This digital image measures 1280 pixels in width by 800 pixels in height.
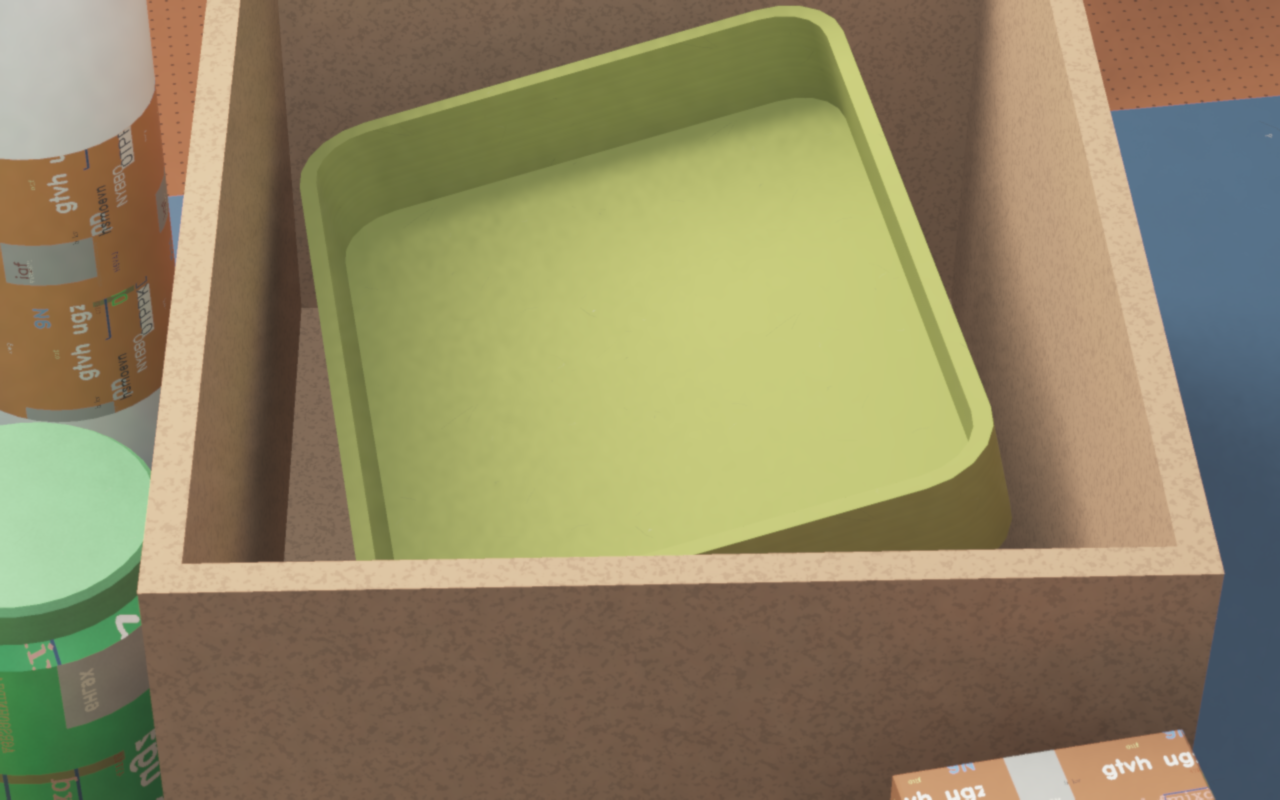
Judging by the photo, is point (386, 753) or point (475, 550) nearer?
point (386, 753)

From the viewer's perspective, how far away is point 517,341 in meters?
1.027

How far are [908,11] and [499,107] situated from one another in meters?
0.148

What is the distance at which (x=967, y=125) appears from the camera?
1139 millimetres

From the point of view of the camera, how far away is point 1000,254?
3.491 ft

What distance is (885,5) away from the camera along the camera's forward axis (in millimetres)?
1105

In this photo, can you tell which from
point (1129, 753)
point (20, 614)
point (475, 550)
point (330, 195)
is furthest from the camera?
point (330, 195)

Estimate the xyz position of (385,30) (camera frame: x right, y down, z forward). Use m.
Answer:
(-0.088, -0.127, 1.105)

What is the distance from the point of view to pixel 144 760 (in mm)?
954

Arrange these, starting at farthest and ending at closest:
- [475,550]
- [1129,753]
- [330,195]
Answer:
[330,195] > [475,550] > [1129,753]

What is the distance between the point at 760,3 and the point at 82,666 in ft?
1.140

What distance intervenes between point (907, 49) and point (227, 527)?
34.8cm

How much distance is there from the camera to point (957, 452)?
0.946 metres

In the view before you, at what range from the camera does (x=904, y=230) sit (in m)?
0.971

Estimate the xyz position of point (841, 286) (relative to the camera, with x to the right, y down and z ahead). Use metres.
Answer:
(0.064, -0.036, 1.012)

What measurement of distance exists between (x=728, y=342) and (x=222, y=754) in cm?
26.5

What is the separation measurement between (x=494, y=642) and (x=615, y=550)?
0.173m

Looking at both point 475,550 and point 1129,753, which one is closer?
point 1129,753

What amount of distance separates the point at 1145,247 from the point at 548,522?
35.3 centimetres

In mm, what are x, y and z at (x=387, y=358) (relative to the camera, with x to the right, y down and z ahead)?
(-81, -13, 1035)

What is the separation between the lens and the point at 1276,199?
1245mm

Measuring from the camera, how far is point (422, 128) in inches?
42.20

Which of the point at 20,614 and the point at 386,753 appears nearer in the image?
the point at 386,753
